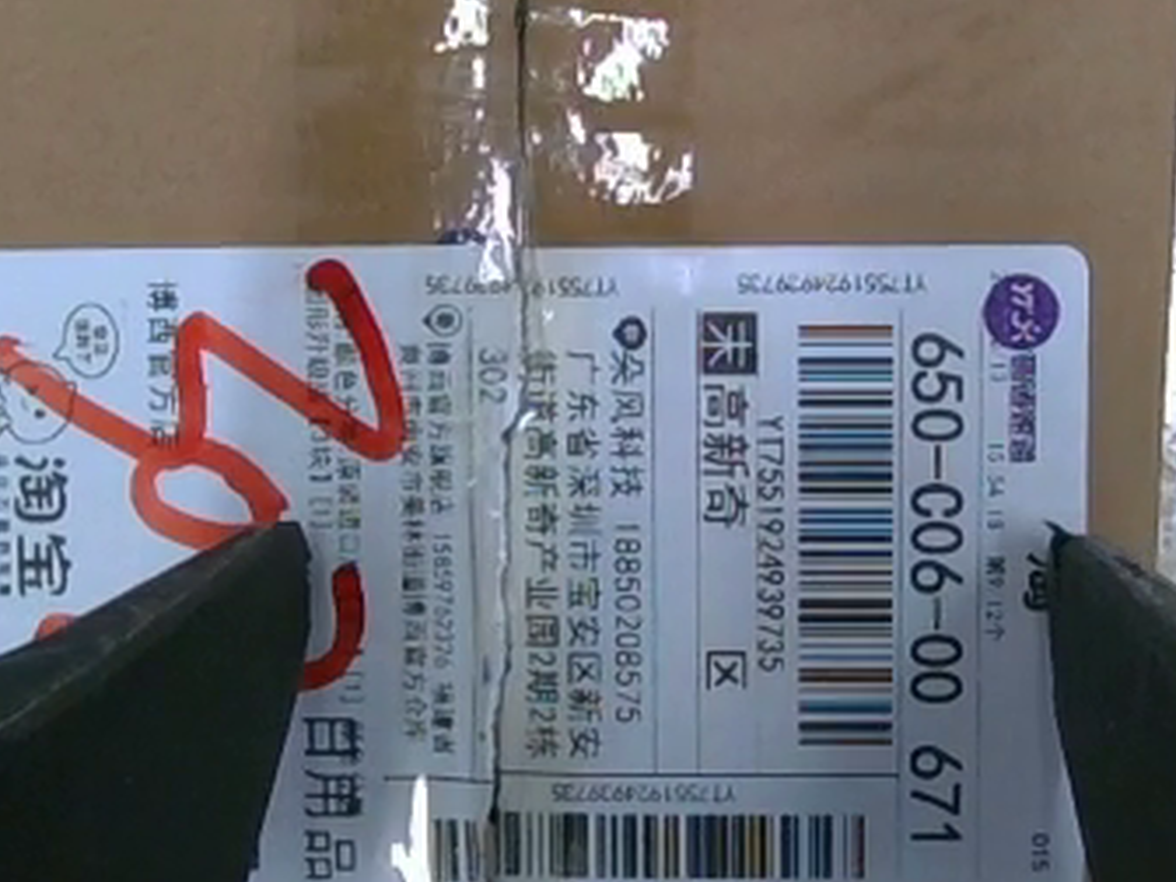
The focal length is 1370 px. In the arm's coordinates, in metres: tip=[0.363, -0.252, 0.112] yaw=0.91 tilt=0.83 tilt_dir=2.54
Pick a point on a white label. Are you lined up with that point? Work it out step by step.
White label: pixel (680, 638)
Spot straight below the gripper: (676, 555)
Error right in the image: about 0.001 m
Error up in the image: about -0.009 m
Image right, in the arm's axes = (cos(yaw), sin(yaw)) = (cos(0.91), sin(0.91)) = (0.614, 0.790)
Image up, in the arm's axes = (-sin(yaw), cos(yaw)) = (-0.790, 0.614)
Move = error right * image right + error up * image up = 0.001 * (0.614, 0.790) + (-0.009) * (-0.790, 0.614) = (0.008, -0.005) m
Target = tip + move = (0.363, -0.252) + (0.008, -0.005) = (0.371, -0.257) m
Distance to move = sqrt(0.008^2 + (-0.005)^2) = 0.009 m
Lined up (within 0.02 m)? 0.009 < 0.02, so yes
